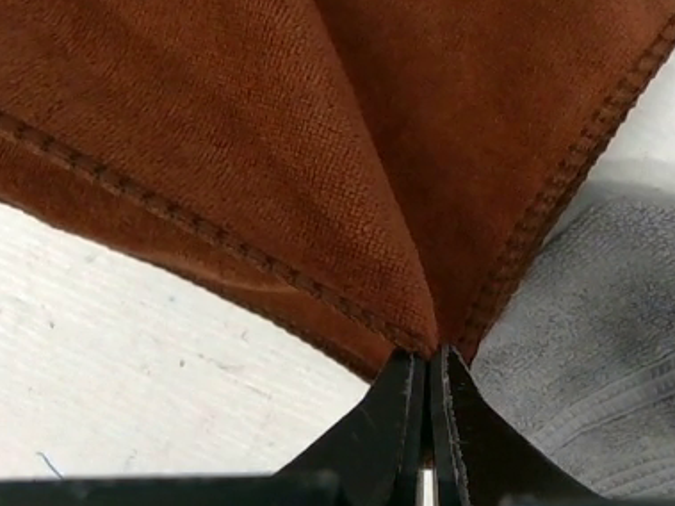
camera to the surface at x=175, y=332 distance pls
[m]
0.243
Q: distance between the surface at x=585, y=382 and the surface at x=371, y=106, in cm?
10.4
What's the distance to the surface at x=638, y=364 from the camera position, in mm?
186
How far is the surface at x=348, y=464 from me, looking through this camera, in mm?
83
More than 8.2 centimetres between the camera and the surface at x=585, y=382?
yes
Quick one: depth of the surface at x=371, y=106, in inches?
7.6
